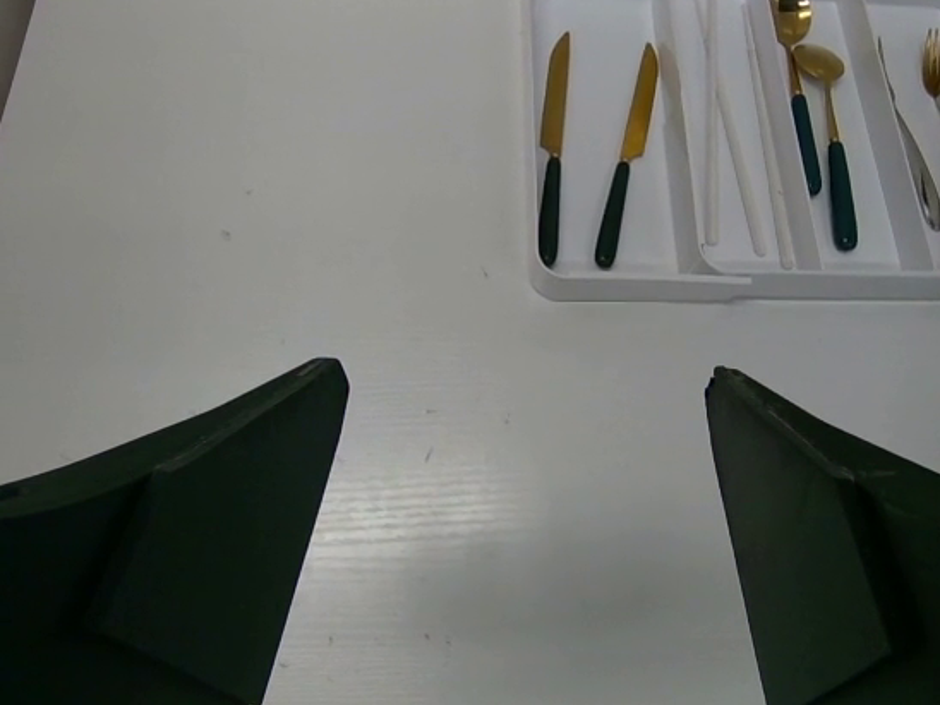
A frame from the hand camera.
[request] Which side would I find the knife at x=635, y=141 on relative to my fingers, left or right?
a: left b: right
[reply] b
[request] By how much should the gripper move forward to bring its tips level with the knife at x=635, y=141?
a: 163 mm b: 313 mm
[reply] b
